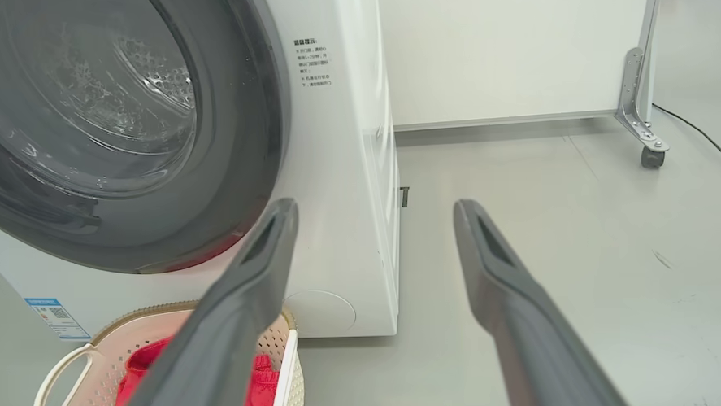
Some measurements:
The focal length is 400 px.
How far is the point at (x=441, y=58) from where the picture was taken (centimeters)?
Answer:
90.8 cm
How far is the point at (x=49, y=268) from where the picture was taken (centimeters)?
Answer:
54.8 cm
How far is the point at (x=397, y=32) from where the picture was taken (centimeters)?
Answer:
88.0 cm
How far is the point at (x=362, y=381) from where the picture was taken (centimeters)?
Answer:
56.3 cm
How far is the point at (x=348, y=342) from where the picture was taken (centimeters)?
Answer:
61.3 cm
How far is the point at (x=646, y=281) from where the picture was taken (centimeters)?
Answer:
63.2 cm
